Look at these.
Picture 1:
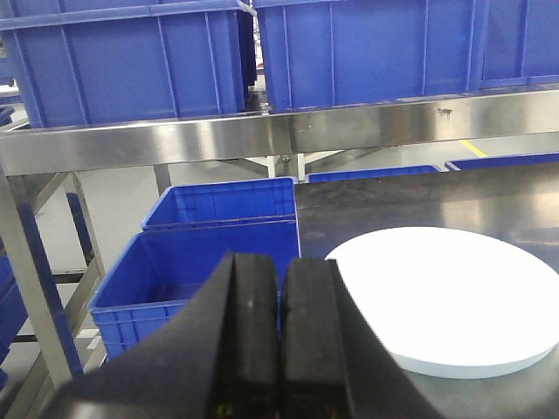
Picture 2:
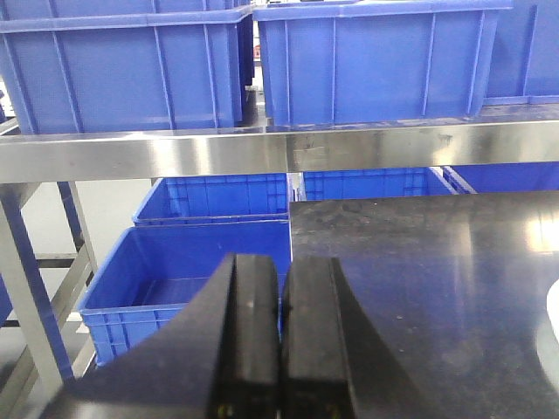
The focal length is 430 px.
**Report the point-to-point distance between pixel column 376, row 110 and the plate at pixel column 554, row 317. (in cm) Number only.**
38.6

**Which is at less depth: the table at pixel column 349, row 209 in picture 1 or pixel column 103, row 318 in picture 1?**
table at pixel column 349, row 209 in picture 1

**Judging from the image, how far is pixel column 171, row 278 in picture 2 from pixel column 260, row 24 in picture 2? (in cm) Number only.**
73.7

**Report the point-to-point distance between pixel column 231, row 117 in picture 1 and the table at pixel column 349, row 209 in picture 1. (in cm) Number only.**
21.4

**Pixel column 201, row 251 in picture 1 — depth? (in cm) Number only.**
109.6

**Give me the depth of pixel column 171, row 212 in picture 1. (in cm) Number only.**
137.1

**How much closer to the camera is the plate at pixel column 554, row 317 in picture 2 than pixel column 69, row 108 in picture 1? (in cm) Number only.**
28.8

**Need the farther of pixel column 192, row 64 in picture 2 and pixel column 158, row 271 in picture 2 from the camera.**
pixel column 158, row 271 in picture 2

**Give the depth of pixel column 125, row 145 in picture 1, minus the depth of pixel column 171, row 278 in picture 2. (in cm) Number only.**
-50.6

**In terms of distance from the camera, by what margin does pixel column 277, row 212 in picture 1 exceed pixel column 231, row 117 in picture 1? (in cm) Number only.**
81.2

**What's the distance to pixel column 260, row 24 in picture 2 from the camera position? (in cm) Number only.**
58.9

